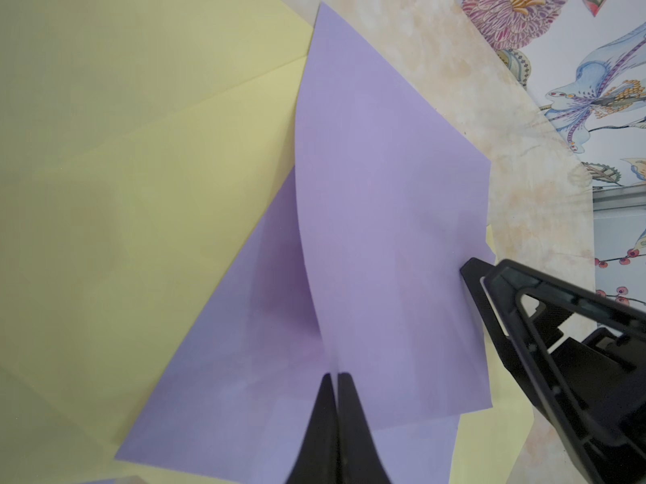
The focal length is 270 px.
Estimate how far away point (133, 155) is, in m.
0.097
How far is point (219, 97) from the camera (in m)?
0.115
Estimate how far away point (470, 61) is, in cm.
25.0
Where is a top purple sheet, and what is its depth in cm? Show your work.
Position in the image: (394, 177)
Edges: (390, 66), (398, 424)
Size in pixels = sqrt((398 - 390)^2 + (424 - 66)^2) = 358 px
True size ≈ 20.9 cm
Distance = focal length * true size / size in pixels = 270 * 20.9 / 358 = 15.8 cm
